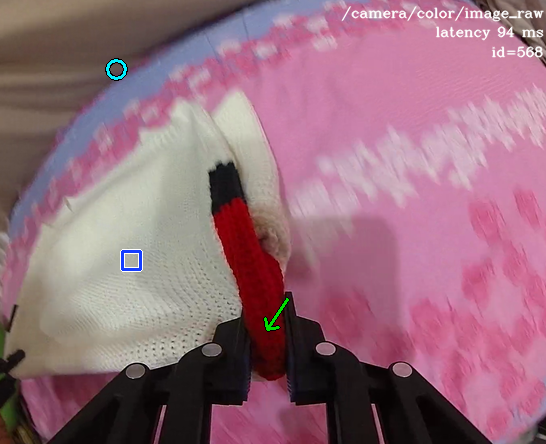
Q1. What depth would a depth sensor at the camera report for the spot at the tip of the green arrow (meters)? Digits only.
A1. 0.090

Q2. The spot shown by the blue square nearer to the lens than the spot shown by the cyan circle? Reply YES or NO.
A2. YES

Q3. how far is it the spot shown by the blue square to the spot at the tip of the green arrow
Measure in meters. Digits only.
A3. 0.166

